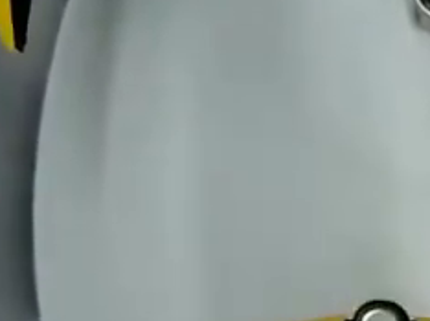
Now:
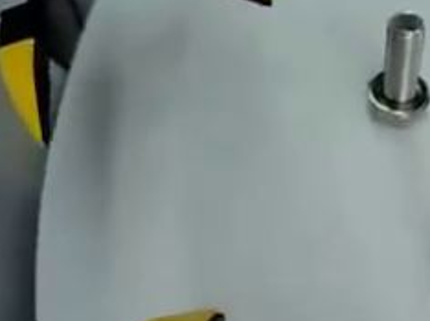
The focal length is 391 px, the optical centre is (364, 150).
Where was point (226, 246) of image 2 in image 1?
[239, 148]
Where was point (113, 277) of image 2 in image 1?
[116, 175]
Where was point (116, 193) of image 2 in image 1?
[126, 83]
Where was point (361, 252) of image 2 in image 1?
[382, 171]
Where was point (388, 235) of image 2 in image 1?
[414, 157]
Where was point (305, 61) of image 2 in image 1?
out of view
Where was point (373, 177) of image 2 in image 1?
[407, 89]
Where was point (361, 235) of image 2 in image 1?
[384, 153]
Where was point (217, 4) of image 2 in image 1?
out of view
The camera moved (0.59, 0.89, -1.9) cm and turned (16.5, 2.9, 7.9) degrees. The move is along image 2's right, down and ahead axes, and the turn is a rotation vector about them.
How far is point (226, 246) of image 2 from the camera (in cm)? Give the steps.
Match in image 1: (239, 148)
Lens distortion: too large to triangulate
Depth by eye ≈ 18.6 cm
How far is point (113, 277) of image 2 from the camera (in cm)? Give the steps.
Match in image 1: (116, 175)
Lens distortion: too large to triangulate
Depth by eye ≈ 17.2 cm
